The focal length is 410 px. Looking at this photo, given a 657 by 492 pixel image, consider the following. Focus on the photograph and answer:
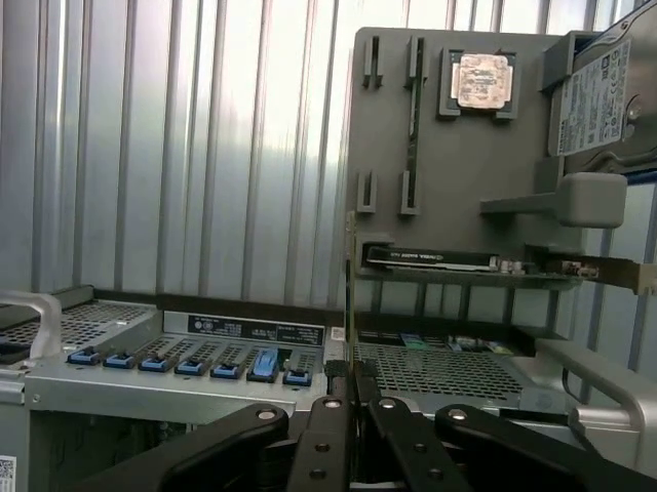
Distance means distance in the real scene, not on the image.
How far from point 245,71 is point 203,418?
11.33 inches

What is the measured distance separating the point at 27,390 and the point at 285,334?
0.616 feet

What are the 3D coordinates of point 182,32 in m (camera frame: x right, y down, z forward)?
(-0.129, -0.194, 0.355)

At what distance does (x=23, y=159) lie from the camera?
36.3cm

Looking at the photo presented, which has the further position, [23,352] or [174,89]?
[174,89]

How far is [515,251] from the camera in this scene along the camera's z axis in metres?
0.349

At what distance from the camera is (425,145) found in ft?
1.133

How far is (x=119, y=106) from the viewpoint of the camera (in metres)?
0.359

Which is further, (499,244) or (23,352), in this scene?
(499,244)

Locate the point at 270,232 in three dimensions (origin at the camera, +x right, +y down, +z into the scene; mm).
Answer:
(-51, -17, 361)

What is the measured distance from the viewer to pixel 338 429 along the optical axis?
0.307ft

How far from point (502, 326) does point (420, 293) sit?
7.5 centimetres

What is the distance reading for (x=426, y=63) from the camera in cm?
32.4

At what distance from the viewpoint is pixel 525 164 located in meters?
0.345

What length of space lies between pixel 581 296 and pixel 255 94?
344 mm

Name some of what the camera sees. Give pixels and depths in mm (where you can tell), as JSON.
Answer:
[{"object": "expansion card", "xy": [452, 259], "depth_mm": 281}, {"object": "ram", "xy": [349, 297]}]

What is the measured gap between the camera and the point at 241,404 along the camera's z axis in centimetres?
20.1

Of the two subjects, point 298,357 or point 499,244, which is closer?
point 298,357
